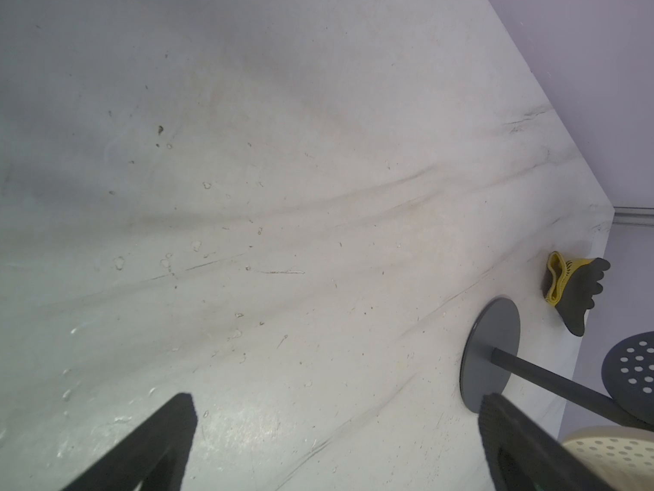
### How far do the fingertips need to slide left or right to match up with the cream perforated utensil near (647, 465)? Tell me briefly.
Probably 0.273 m to the right.

### Which direction, up or down in its own view, must the hand go to point right at the cream perforated utensil near (647, 465)? Tell me briefly.
Head down to aim at the cream perforated utensil near (647, 465).

### Would the cream perforated utensil near (647, 465) remain out ahead of the end effector after it moves 0.15 m forward? Answer yes or no.
no

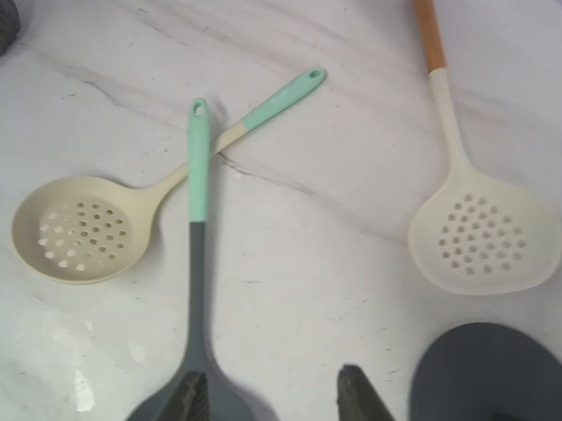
### How far do the fingertips need to slide left or right to match up with the mint-green handle near (310, 79)? Tell me briefly.
Probably 0.041 m to the right.

### Would the mint-green handle near (310, 79) remain out ahead of the end effector after it moves 0.7 m forward? Answer yes or no.
no

